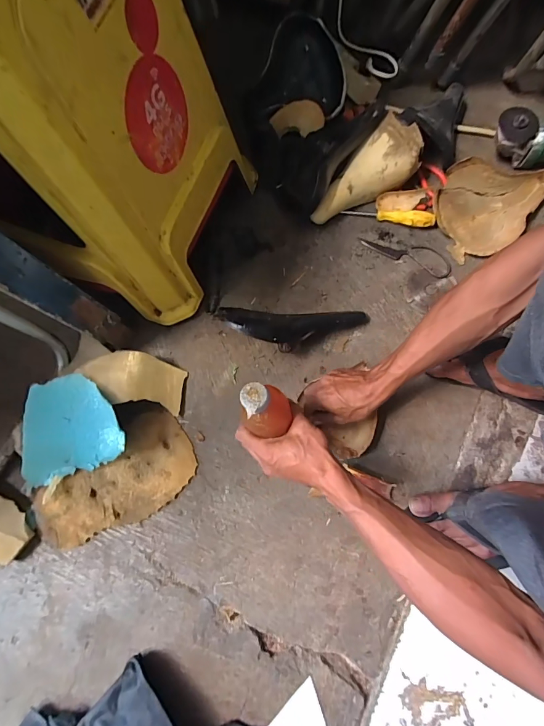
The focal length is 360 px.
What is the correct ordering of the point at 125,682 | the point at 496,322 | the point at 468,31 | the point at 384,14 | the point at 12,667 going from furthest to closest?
the point at 384,14 > the point at 468,31 > the point at 12,667 > the point at 125,682 > the point at 496,322

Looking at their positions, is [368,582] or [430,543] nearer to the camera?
[430,543]

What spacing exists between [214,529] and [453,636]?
0.38m

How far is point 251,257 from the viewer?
70.9cm

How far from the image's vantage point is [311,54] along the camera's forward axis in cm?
73.8

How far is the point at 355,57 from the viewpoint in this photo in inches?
29.79

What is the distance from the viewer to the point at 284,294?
2.257 ft

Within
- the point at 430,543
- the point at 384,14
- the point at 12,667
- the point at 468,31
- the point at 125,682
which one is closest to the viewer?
the point at 430,543

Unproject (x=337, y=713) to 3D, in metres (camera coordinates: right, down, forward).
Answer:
(0.099, 0.523, 0.507)

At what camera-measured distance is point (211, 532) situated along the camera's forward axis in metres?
0.59

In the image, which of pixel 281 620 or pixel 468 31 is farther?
pixel 468 31

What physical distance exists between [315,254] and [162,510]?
0.53 meters

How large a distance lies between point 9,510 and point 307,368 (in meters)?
0.53

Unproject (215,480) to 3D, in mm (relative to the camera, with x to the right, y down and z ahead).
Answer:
(-91, 200, 611)

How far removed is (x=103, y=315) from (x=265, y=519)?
0.42 m

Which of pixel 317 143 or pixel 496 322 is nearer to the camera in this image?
pixel 496 322

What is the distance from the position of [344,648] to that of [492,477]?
35.8cm

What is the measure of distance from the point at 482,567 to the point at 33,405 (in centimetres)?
64.8

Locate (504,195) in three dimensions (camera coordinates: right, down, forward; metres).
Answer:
(0.460, -0.325, 0.690)

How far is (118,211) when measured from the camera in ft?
1.55

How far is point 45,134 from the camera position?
1.216 ft

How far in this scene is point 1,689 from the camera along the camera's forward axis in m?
0.56

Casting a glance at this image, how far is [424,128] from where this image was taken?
649 mm
